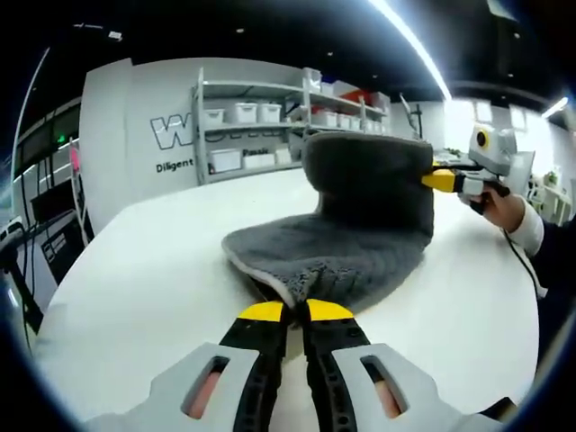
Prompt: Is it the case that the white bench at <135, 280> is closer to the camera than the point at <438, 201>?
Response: Yes.

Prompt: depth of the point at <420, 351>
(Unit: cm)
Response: ~8.4 cm.

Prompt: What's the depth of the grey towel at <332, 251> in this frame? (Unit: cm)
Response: ~18.2 cm.

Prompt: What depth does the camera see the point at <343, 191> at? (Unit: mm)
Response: ~220 mm.

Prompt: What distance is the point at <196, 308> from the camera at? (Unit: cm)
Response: ~14.9 cm.

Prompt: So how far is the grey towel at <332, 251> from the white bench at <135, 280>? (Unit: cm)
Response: ~25.2 cm.

